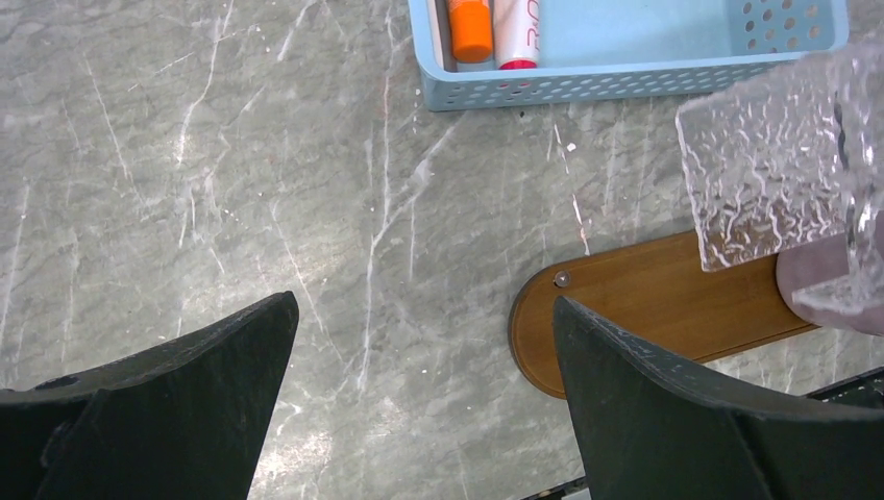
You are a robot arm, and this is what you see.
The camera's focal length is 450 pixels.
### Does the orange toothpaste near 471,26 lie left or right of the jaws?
Right

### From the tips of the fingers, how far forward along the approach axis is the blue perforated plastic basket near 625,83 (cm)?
21.4 cm

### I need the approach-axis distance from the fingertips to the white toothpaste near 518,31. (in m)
0.242 m

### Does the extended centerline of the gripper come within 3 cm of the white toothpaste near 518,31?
No

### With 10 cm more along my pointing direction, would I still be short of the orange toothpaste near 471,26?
Yes

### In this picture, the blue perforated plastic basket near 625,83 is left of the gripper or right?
Right

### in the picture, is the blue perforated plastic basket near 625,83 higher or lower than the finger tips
Higher

